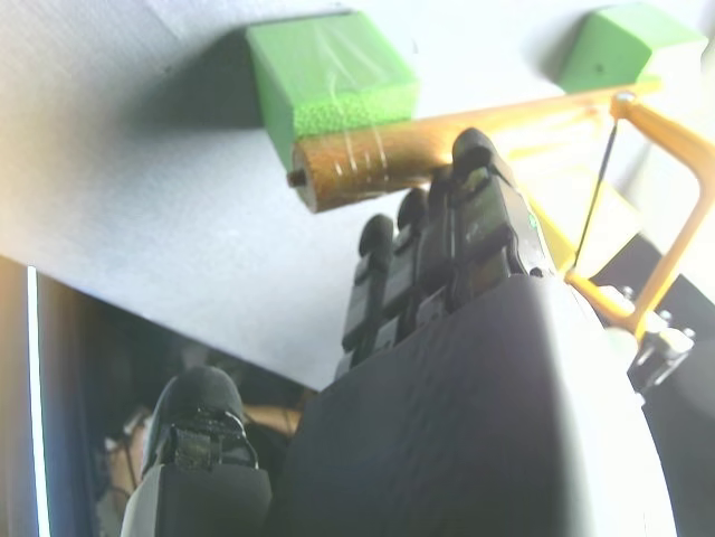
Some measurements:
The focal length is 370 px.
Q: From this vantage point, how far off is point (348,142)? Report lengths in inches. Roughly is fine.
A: 5in.
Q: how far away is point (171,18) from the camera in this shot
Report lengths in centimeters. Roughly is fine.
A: 16cm.
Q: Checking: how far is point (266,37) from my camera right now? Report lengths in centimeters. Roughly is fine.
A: 16cm.
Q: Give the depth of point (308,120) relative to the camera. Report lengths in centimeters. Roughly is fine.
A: 14cm.
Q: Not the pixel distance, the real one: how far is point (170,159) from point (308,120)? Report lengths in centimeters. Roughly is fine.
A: 12cm.
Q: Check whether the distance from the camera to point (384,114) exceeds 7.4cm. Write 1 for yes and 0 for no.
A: 1
